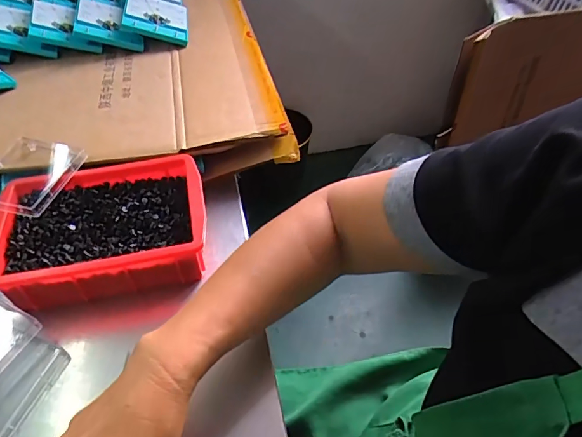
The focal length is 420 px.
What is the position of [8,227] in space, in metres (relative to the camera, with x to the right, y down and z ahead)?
(-0.277, 0.008, 0.393)

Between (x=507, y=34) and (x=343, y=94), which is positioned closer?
(x=507, y=34)

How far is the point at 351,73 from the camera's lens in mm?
1553

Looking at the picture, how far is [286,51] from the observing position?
1.291 metres

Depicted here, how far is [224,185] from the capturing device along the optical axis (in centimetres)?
51.5

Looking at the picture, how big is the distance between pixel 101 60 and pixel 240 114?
24.7 cm

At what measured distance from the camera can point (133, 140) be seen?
0.478 m

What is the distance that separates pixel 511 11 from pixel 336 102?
23.97 inches

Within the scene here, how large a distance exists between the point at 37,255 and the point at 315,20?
101.7 cm

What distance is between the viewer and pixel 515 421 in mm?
220

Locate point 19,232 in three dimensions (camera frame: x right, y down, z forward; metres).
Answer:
(-0.266, 0.014, 0.393)

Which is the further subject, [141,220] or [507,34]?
[507,34]

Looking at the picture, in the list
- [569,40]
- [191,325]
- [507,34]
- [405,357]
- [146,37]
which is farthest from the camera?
[569,40]

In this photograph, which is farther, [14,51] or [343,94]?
[343,94]

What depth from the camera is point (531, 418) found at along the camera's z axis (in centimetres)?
21.3

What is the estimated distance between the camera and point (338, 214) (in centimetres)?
35.4

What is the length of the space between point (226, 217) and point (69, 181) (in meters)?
0.176

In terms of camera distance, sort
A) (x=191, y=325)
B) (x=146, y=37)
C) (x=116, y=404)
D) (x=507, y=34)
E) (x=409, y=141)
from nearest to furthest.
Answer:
(x=116, y=404), (x=191, y=325), (x=146, y=37), (x=507, y=34), (x=409, y=141)

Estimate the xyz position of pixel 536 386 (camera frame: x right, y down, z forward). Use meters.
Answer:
(0.118, 0.081, 0.216)

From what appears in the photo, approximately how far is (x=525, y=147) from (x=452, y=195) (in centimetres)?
4.7

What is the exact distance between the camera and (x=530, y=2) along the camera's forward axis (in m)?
1.187

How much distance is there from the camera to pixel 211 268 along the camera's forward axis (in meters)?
0.432

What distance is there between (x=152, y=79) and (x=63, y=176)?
0.207 metres
